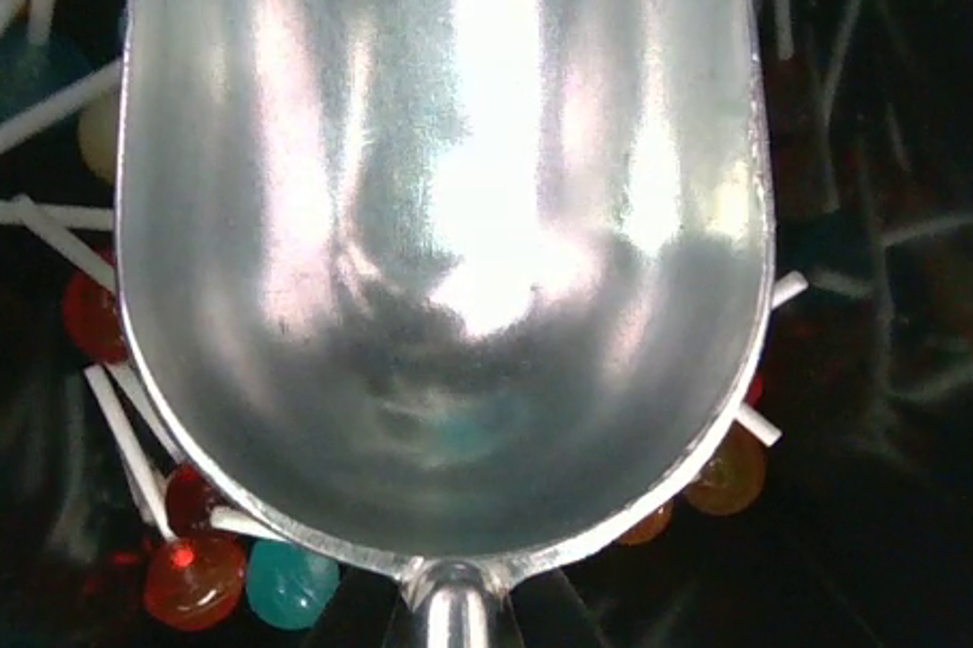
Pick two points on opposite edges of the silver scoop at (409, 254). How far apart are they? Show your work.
True span ≈ 5.8 cm
Endpoints: (118, 254), (770, 254)
Apparent span = 770 − 118 = 652 px
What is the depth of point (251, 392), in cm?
7.8
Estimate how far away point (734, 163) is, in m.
0.082
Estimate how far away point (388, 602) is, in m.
0.072
